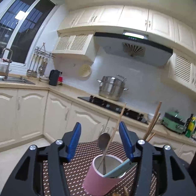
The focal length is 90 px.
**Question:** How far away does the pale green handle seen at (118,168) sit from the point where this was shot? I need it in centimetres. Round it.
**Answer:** 12 cm

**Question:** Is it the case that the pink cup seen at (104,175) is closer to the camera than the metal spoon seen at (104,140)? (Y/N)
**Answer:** Y

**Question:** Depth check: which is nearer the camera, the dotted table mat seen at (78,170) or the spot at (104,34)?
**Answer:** The dotted table mat seen at (78,170)

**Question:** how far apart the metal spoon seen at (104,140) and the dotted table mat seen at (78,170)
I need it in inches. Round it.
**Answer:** 6 in

